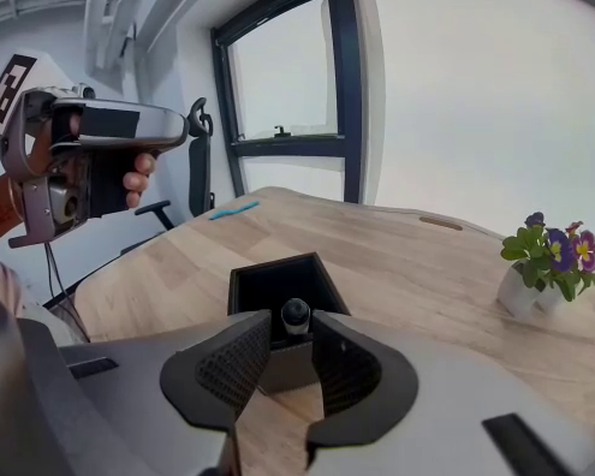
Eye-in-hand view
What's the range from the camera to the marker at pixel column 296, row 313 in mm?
111
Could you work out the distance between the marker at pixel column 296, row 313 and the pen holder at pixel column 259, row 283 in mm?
77
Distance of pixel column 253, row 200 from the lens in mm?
658
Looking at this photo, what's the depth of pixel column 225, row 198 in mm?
1305
